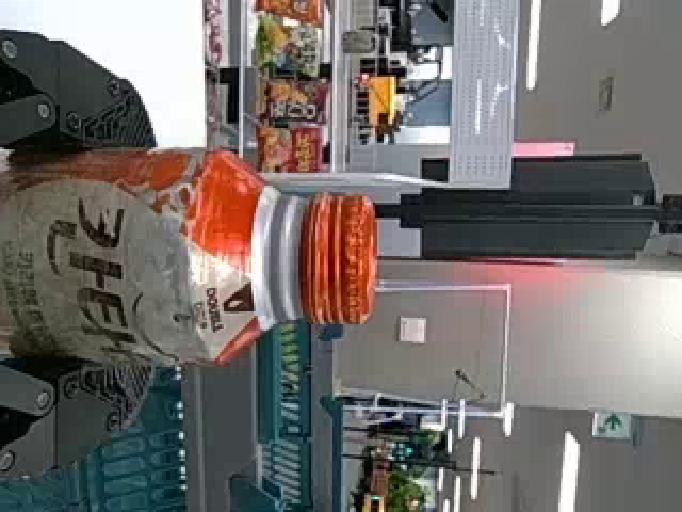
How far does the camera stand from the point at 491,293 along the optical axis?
88.97 inches

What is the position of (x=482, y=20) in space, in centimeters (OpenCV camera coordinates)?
(43.8, -73.1, 143.6)

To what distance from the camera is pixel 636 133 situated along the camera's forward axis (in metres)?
3.308

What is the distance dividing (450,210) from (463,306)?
3.042 feet

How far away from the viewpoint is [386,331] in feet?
7.772

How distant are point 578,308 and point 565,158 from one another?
3.091 feet

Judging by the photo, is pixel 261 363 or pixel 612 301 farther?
pixel 612 301

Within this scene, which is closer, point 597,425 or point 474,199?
point 474,199

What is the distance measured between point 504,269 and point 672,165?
60.30 inches

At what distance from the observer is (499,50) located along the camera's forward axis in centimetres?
144.0

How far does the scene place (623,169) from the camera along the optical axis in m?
1.509

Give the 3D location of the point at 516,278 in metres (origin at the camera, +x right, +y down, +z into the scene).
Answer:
(0.840, 0.108, 2.242)

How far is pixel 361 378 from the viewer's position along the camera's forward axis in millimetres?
2424

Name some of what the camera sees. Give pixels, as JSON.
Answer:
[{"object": "pale printed label", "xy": [222, 257]}]

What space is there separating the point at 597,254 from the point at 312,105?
1.069 meters

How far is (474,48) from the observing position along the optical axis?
1.450 meters

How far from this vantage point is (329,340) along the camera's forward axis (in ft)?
1.871

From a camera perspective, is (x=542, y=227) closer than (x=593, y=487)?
Yes
